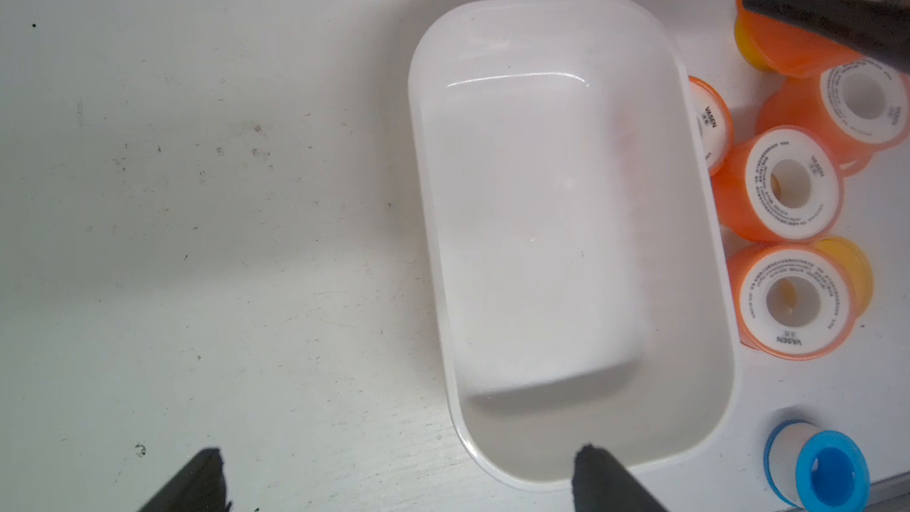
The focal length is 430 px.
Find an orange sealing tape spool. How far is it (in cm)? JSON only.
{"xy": [775, 183], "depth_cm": 29.8}
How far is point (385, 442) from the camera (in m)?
0.268
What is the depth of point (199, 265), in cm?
26.7
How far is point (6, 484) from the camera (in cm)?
24.2
